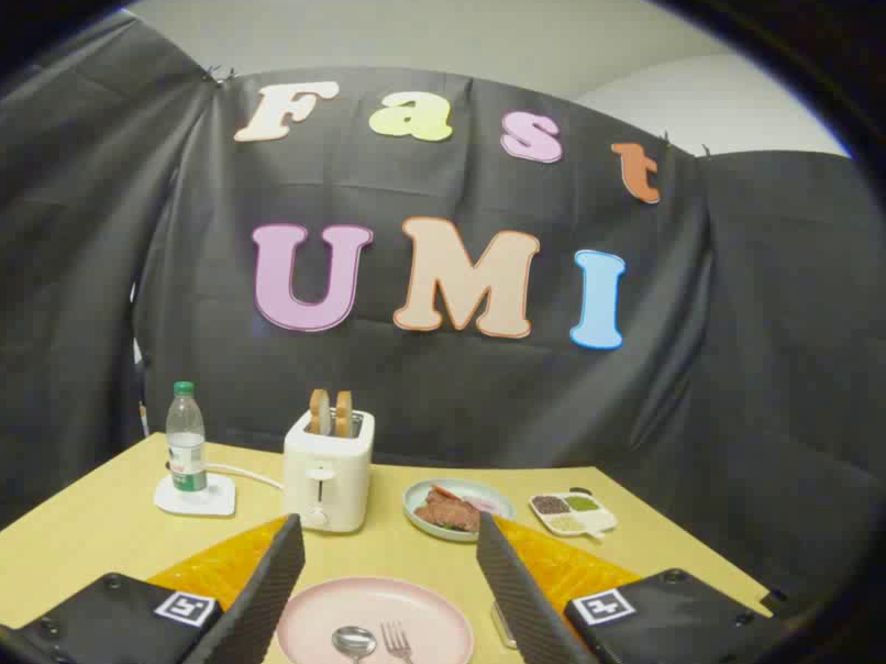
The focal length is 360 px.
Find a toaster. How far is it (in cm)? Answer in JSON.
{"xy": [322, 458], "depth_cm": 47.3}
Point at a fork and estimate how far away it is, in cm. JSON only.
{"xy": [396, 640], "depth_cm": 29.0}
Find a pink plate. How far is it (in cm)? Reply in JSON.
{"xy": [362, 601], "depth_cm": 34.8}
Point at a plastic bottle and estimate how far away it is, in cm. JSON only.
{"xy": [186, 417], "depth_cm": 46.9}
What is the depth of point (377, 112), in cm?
72.6
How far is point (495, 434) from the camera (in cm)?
92.9
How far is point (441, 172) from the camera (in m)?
0.77
